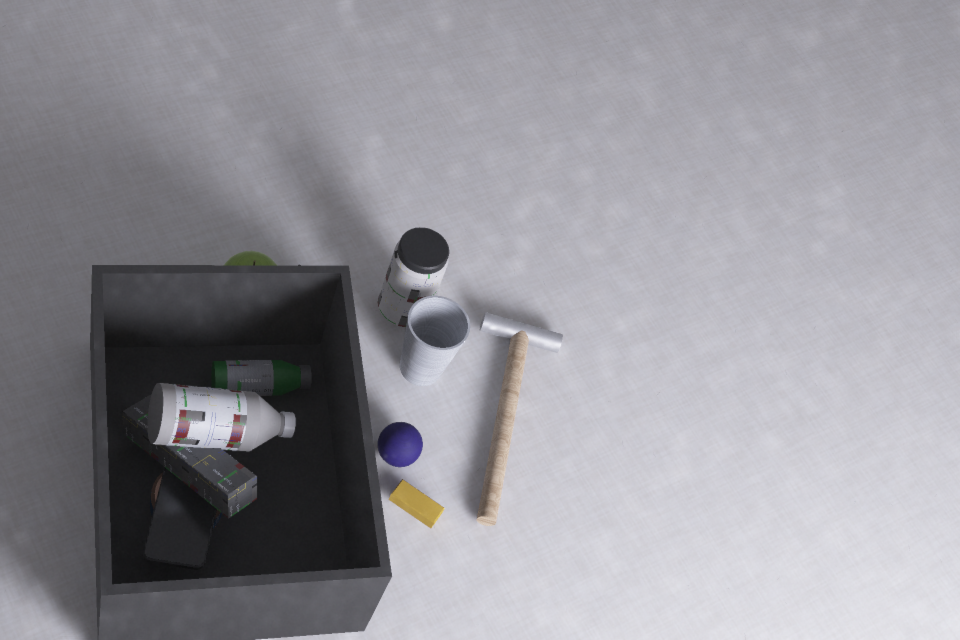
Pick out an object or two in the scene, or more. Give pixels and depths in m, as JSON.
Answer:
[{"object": "block", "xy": [416, 503], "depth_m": 1.699}, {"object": "ball", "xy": [400, 444], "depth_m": 1.698}]

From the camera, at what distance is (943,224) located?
7.254 ft

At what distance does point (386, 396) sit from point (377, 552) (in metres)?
0.334

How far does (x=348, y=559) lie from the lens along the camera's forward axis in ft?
5.394

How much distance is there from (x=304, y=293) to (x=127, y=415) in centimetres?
25.6

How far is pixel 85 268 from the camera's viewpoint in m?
1.783

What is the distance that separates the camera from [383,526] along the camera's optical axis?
1.506 m

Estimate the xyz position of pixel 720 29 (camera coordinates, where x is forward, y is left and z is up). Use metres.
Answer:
(2.329, -0.404, 0.489)

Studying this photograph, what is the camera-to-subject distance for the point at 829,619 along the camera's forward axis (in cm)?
177.6

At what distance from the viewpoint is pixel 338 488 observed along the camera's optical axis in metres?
1.698

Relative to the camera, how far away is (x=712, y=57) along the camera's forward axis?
2287mm

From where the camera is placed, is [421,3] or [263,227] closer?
[263,227]

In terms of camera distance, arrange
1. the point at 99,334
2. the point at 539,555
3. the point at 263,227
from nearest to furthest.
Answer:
the point at 99,334, the point at 539,555, the point at 263,227

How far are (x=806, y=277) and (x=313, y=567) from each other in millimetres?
890

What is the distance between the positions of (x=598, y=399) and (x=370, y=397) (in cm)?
31.3

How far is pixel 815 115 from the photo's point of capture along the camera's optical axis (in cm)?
227.3

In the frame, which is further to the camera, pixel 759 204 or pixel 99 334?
pixel 759 204

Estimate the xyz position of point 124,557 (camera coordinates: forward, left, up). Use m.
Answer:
(1.590, 0.408, -0.273)
